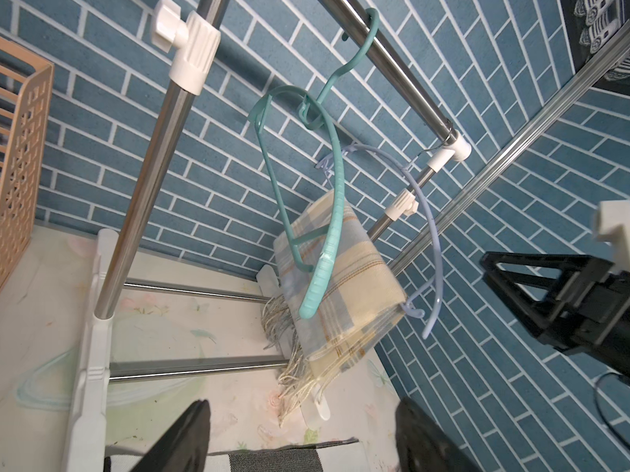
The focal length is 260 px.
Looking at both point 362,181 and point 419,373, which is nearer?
point 362,181

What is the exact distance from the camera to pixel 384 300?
37.6 cm

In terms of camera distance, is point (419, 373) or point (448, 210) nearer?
point (419, 373)

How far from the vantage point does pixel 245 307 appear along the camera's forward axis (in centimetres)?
61.4

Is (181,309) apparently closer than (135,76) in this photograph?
No

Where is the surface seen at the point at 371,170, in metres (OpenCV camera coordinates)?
(0.139, -0.150, 0.678)

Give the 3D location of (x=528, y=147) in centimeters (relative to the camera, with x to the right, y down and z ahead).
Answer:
(57.2, -22.2, 76.0)

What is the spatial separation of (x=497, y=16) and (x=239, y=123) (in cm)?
53.4

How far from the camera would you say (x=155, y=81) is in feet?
1.302

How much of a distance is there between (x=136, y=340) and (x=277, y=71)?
1.563 feet

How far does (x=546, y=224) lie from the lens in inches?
26.68

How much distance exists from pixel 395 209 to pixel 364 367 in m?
0.486

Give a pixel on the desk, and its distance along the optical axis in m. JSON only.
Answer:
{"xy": [25, 326], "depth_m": 0.331}

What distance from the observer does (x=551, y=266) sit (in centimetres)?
22.6

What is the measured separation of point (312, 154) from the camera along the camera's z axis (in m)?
0.586

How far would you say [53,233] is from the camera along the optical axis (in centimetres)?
44.8

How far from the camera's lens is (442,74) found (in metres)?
0.587

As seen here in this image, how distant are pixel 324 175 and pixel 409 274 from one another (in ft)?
1.546

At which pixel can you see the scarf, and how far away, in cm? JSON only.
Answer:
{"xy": [361, 278], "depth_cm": 40.5}

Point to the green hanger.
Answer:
(325, 253)

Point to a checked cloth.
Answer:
[293,458]
